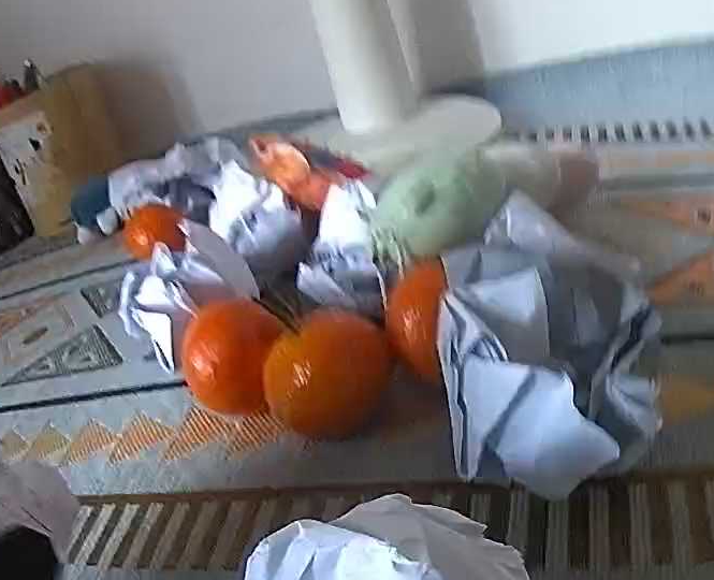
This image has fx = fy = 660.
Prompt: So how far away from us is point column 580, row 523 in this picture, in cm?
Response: That's 15.1 cm.

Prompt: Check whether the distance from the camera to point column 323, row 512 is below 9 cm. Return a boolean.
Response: False

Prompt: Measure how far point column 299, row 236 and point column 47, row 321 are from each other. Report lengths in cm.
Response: roughly 18.2 cm

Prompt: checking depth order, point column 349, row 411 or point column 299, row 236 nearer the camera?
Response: The nearer one is point column 349, row 411.

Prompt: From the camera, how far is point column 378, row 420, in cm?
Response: The camera is 20.6 cm from point column 378, row 420.

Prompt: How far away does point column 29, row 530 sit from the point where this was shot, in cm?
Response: 13.1 cm, roughly.

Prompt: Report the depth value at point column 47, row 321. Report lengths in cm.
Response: It's roughly 36.1 cm from the lens.

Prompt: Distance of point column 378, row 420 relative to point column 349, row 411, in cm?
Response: It's about 2.0 cm.

